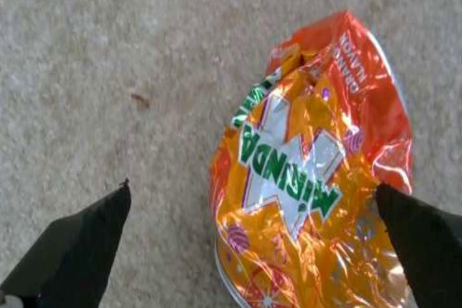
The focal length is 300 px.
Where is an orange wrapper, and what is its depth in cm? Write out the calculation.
Pixel: (319, 132)
Edges: (210, 174), (410, 174)
Span in the image = 410 − 210 = 200 px
Physical span ≈ 8.4 cm
Distance from the camera = focal length × physical span / span in the image = 300 × 8.4 / 200 = 12.6 cm
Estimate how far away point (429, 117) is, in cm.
14.9
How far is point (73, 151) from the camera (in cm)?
16.5
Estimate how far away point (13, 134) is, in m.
0.169
